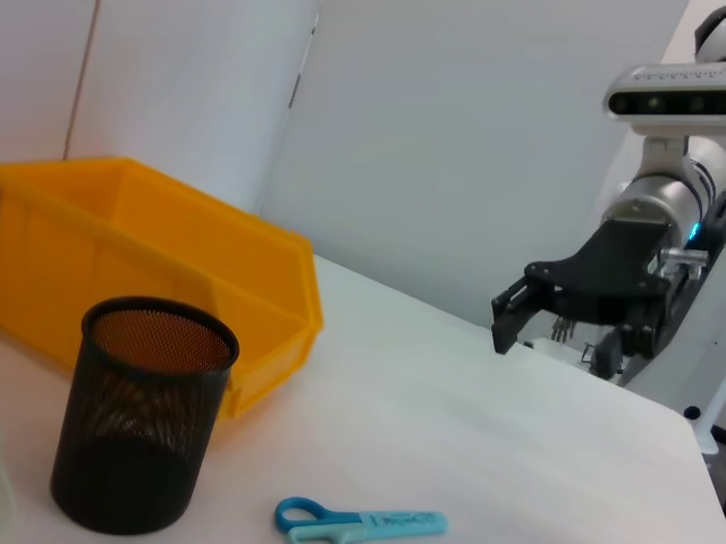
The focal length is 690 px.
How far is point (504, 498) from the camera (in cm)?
52.3
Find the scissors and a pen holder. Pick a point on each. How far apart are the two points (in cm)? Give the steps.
Scissors: pixel (342, 527), depth ~ 42.1 cm
Pen holder: pixel (157, 357), depth ~ 41.6 cm
Offset in the image plane ~ 15.2 cm
Depth offset = 42.1 - 41.6 = 0.5 cm
Total distance = sqrt(offset in the image plane**2 + depth offset**2) = sqrt(15.2**2 + 0.5**2) = 15.2 cm
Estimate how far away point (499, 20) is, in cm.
78.1
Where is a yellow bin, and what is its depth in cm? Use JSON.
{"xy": [94, 231], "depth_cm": 44.1}
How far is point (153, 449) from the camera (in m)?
0.358
